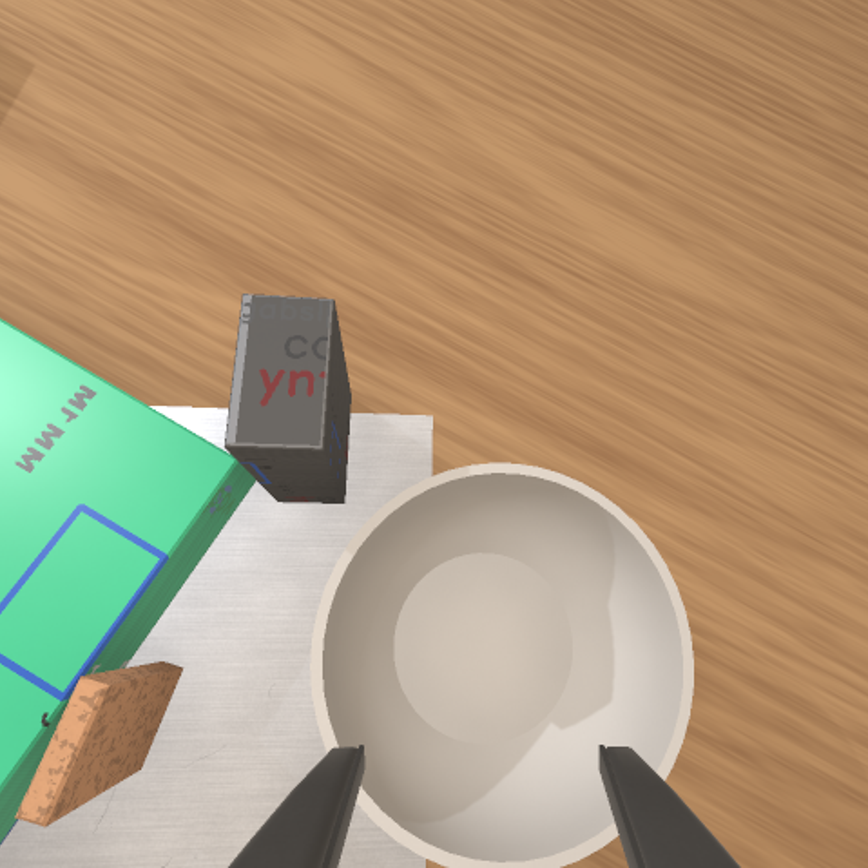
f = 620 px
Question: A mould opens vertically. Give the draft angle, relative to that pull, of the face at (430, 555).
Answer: ~46 degrees

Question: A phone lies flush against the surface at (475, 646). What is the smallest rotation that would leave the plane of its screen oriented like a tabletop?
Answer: ~0 degrees

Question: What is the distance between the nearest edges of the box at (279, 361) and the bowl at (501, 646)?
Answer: ~0.015 metres

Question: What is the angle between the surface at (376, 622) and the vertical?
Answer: ~42 degrees

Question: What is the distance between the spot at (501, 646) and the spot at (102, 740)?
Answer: ~0.104 metres

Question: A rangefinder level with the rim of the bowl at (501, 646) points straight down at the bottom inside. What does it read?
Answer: ~0.039 metres

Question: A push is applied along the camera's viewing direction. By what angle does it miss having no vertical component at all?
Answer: ~73 degrees

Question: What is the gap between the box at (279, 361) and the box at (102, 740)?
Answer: ~0.054 metres

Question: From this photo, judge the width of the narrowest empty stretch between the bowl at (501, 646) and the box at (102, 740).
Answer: ~0.041 metres

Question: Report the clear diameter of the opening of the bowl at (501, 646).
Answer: ~0.088 metres

